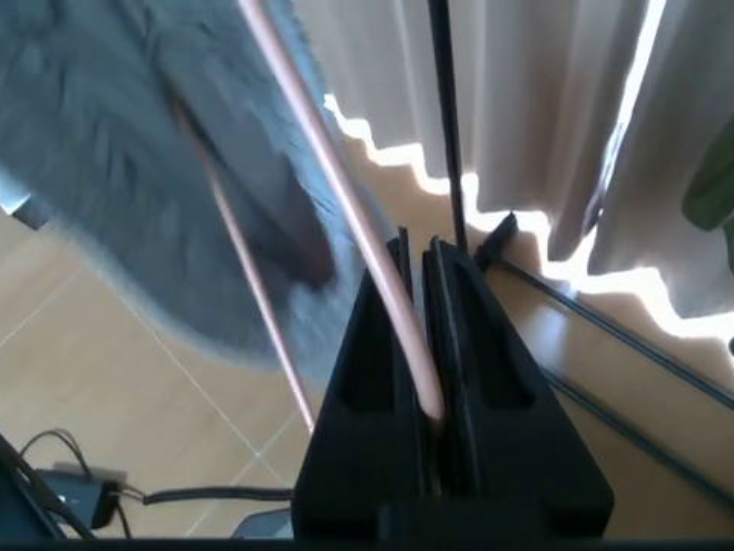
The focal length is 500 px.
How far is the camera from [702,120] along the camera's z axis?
1.980 feet

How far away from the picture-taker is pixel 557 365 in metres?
1.00

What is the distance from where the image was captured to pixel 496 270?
1106 mm

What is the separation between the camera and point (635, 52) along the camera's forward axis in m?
0.58

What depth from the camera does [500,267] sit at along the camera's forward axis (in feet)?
3.61
